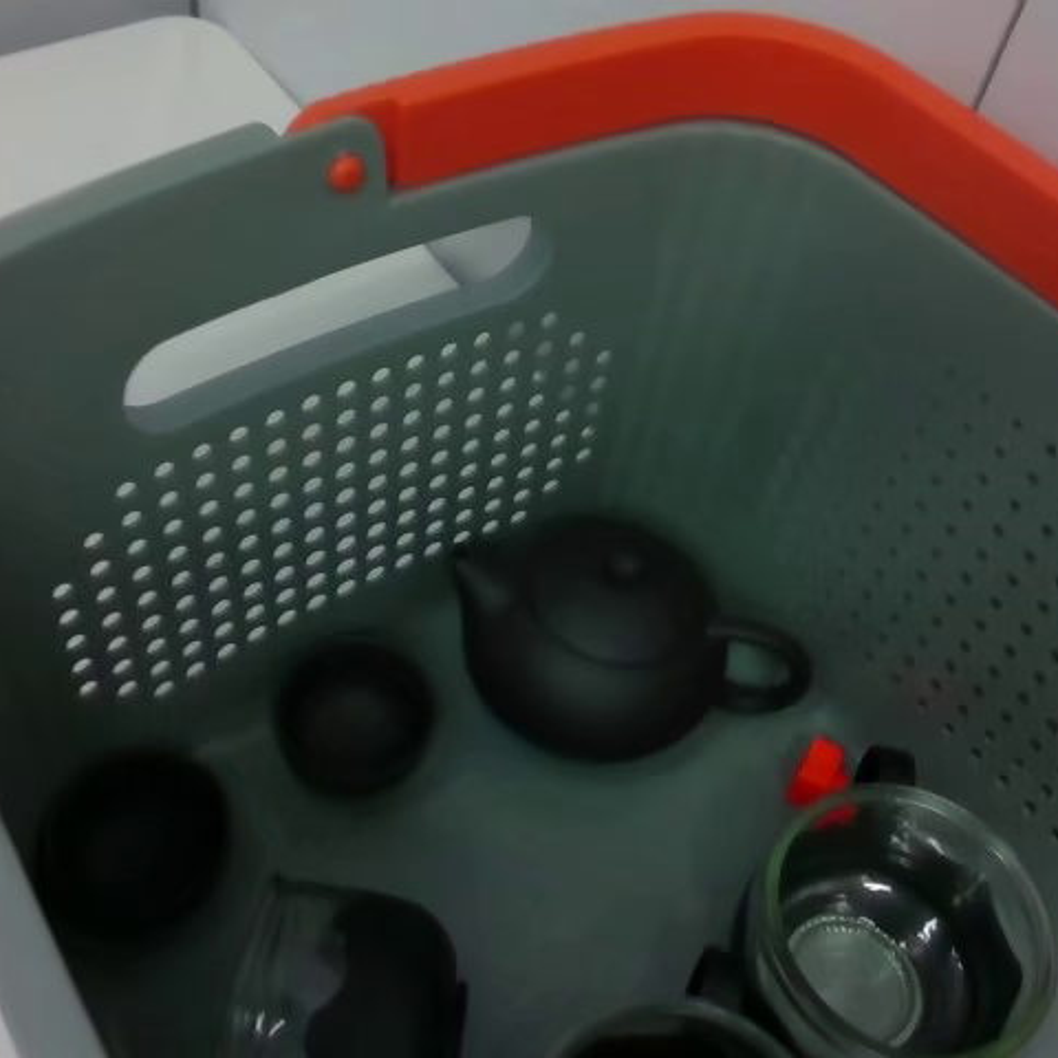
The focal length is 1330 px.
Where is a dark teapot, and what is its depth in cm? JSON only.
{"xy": [596, 638], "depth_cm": 36.4}
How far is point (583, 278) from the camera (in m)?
0.343
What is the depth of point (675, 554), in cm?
38.9
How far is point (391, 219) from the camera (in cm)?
29.3
